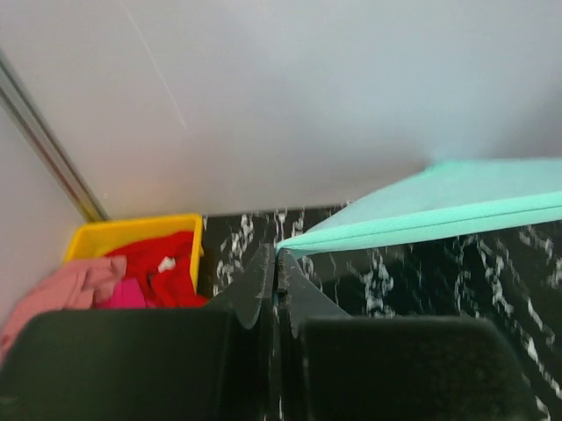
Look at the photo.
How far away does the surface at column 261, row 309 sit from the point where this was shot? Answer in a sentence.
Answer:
The surface at column 261, row 309 sits about 8.2 cm away.
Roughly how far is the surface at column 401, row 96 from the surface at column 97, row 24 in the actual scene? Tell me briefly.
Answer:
46.1 cm
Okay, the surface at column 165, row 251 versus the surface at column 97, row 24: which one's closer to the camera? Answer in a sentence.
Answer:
The surface at column 97, row 24 is closer to the camera.
